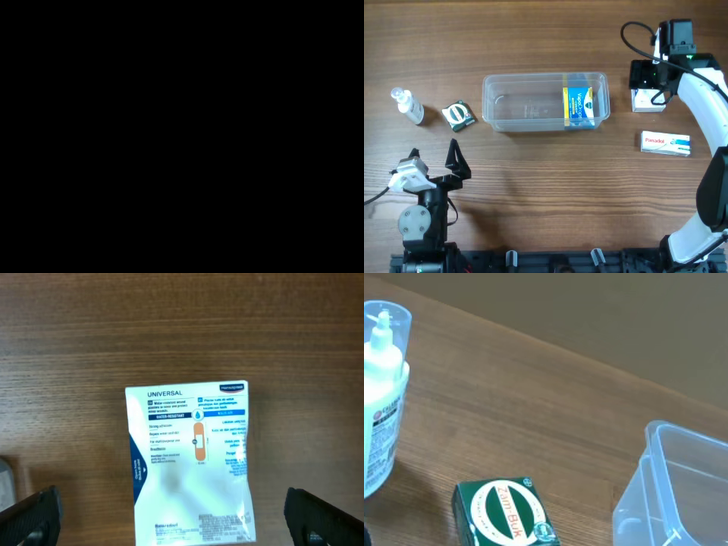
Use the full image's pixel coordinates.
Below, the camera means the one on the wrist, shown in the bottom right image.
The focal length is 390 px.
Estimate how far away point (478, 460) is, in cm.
35.1
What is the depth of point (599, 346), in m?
0.62
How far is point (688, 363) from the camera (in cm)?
61.9
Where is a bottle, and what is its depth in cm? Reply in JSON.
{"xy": [371, 412], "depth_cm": 23.2}
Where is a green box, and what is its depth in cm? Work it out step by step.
Position in the image: (507, 528)
Endpoints: (458, 534), (547, 515)
Size in pixels = sqrt((547 - 458)^2 + (534 - 515)^2) = 91 px
Physical size: about 6.4 cm
Depth = focal length * physical size / size in pixels = 390 * 6.4 / 91 = 27.4 cm
